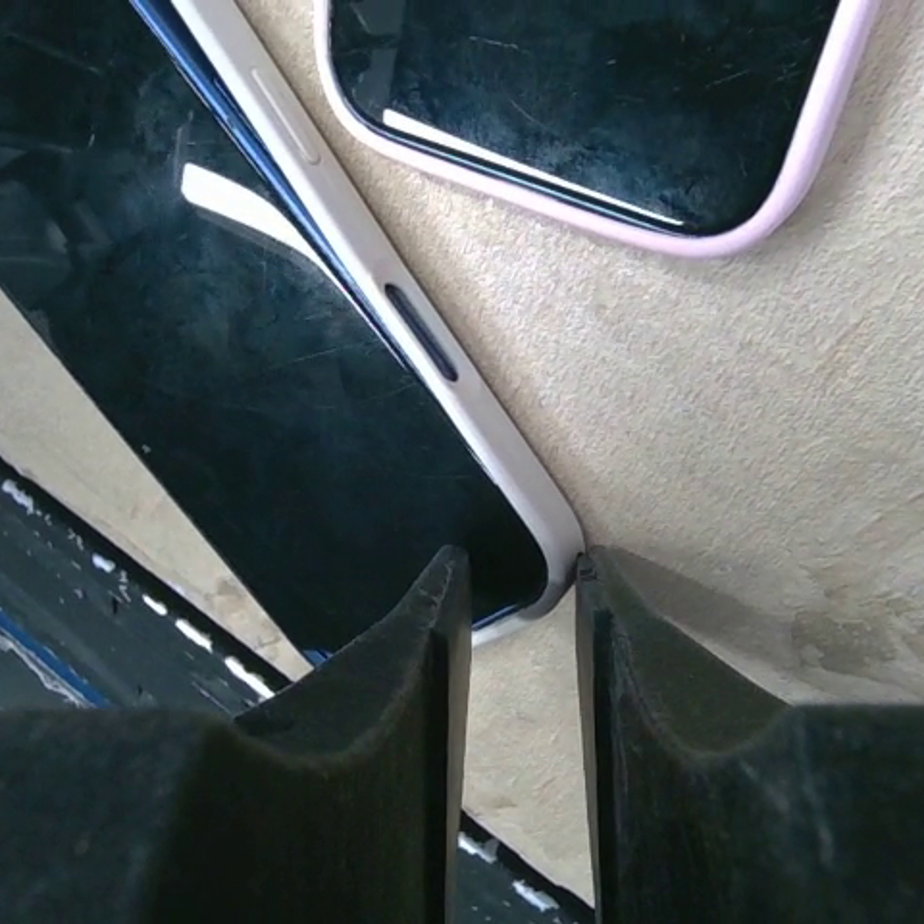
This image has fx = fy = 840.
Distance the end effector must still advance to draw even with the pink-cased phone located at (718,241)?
8 mm

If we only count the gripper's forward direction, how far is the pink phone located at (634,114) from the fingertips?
20 mm

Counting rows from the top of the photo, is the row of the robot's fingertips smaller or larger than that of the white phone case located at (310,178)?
larger

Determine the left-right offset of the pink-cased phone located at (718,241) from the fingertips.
right 25 mm

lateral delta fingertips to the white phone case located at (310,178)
left 35 mm

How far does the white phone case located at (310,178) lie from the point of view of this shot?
136 mm

